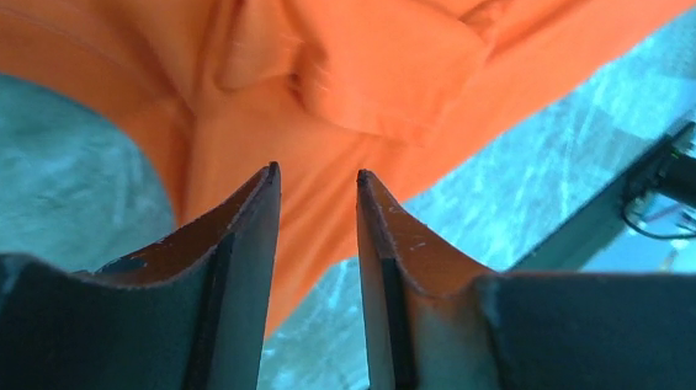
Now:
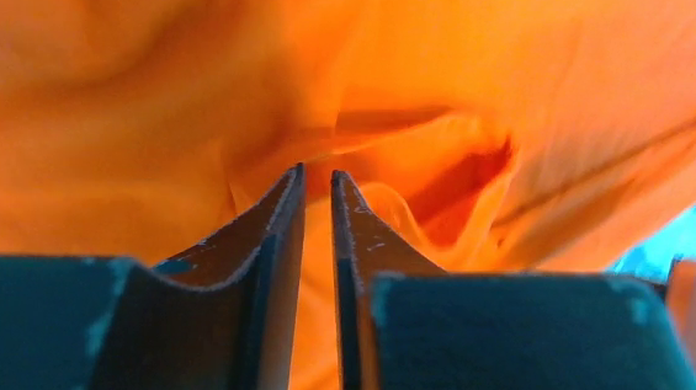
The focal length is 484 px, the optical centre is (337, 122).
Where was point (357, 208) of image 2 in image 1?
on the gripper
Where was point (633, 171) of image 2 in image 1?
out of view
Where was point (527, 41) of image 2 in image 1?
out of view
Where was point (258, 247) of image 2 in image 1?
on the gripper
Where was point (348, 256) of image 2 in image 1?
on the gripper
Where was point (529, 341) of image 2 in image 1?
on the gripper
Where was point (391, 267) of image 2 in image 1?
on the gripper
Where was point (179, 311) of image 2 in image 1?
on the gripper
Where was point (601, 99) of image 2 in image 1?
out of view
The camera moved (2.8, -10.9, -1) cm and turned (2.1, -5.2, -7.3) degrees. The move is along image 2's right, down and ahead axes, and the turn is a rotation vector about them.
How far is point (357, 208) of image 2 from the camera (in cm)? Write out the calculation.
In image 1: it moves with the camera, so can't triangulate
Depth ≈ 10.8 cm
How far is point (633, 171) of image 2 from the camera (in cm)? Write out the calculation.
In image 1: out of view, so can't triangulate
Depth ≈ 34.2 cm
